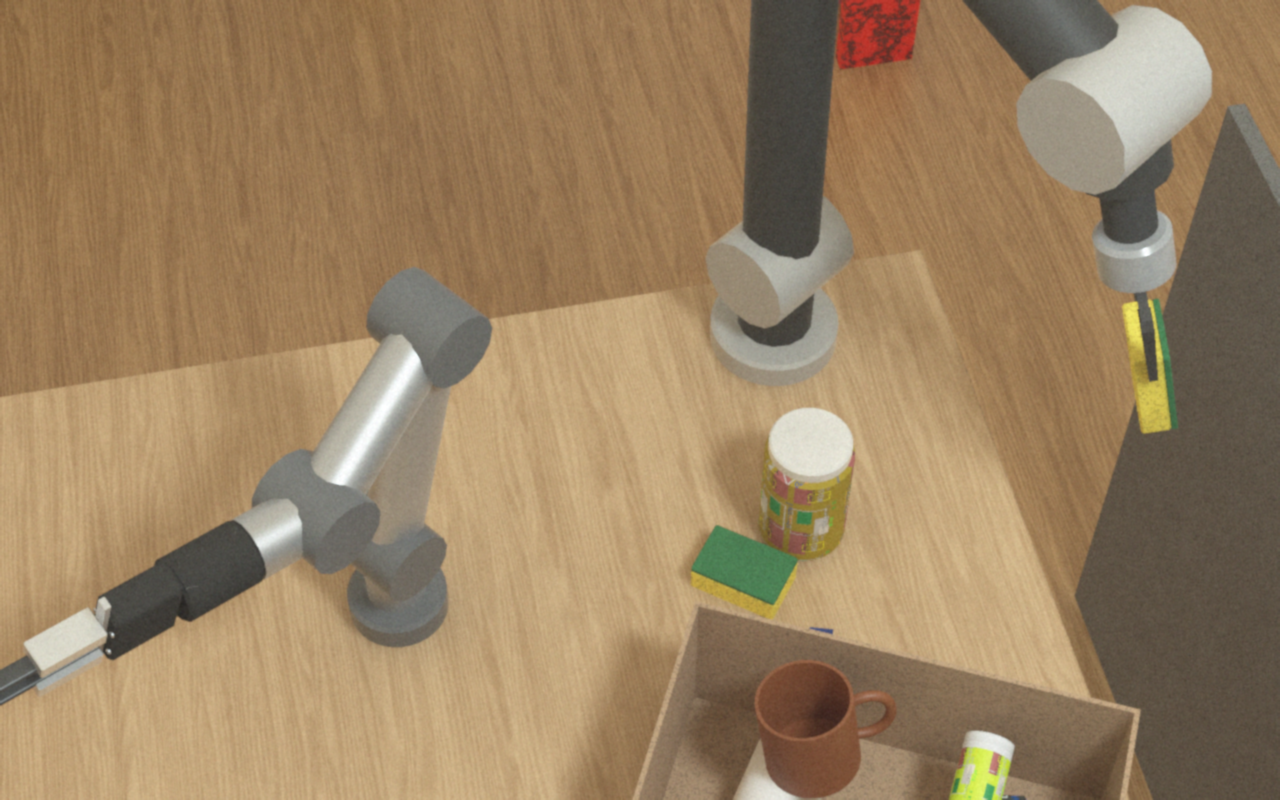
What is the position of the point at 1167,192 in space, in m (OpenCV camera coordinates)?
(0.889, -0.350, 3.617)

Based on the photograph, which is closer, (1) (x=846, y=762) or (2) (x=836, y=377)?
(1) (x=846, y=762)

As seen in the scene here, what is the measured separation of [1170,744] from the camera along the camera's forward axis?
2.840 metres

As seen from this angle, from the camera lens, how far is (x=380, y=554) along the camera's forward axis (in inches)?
78.34

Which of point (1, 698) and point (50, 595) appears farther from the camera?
point (50, 595)

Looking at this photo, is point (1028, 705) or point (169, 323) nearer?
point (1028, 705)

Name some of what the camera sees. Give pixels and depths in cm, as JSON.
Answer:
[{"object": "sponge", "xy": [1148, 392], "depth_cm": 185.6}, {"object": "mug", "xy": [809, 713], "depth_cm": 194.6}]

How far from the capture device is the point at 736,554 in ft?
6.943

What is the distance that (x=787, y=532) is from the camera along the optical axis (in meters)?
2.111

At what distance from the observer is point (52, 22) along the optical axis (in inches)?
151.86

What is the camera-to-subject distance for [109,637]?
1.705 metres

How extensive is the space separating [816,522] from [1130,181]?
0.540 meters

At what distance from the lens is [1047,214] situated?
358.7cm

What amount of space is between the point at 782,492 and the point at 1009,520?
26.9 centimetres

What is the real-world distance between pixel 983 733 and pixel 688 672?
0.891 feet

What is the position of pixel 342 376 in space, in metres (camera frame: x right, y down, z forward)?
(-0.318, -0.025, 2.291)

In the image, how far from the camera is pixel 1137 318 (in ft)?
6.076

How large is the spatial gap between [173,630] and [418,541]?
0.292 metres
